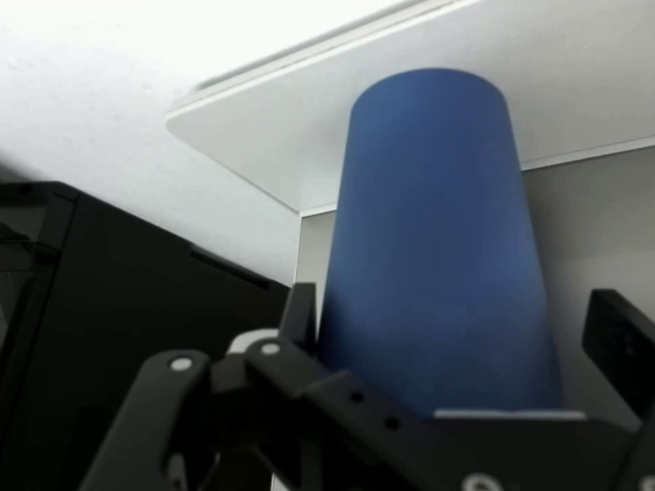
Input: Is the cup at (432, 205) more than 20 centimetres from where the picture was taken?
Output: No
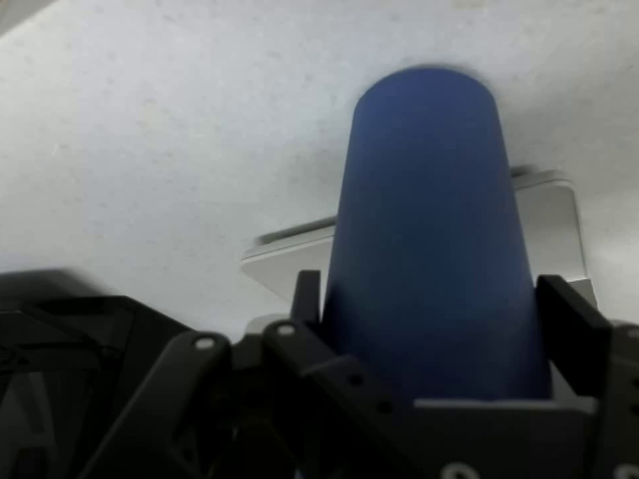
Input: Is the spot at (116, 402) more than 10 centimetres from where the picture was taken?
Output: Yes
